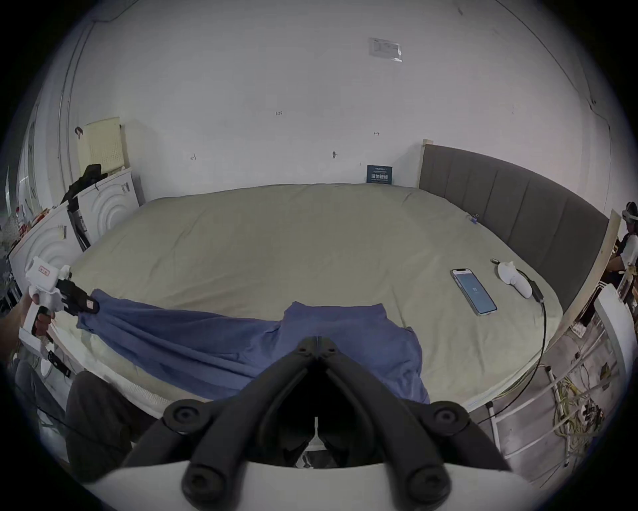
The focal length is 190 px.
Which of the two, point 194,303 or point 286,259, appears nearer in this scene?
point 194,303

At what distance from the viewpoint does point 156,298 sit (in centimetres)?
31.5

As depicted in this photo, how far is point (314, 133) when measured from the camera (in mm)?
1004

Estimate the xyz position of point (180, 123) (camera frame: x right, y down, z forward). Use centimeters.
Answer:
(-95.6, -91.4, 85.5)

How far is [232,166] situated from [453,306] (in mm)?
1337

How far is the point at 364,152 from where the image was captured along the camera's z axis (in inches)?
42.24

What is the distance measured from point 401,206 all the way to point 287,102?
0.90m

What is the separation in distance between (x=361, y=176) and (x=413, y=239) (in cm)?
80.5

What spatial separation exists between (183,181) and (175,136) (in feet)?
1.14

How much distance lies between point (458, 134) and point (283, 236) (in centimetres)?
144.5

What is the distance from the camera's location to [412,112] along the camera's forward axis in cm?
89.7

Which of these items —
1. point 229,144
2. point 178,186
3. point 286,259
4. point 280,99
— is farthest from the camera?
point 178,186

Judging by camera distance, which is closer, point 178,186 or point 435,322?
point 435,322

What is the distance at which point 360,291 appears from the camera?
355 millimetres

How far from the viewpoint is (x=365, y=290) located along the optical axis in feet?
1.17

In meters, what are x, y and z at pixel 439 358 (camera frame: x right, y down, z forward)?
(0.190, 0.162, 0.229)

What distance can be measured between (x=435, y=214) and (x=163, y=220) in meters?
1.21

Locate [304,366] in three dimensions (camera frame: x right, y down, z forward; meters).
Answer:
(-0.006, 0.048, 0.073)

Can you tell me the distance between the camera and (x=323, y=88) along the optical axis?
84.0 cm

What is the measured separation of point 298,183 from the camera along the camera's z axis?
1.18 meters

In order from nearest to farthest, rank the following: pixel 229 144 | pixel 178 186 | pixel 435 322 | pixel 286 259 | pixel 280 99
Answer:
pixel 435 322 → pixel 286 259 → pixel 280 99 → pixel 229 144 → pixel 178 186

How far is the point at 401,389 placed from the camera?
0.18 meters

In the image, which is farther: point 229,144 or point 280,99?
point 229,144
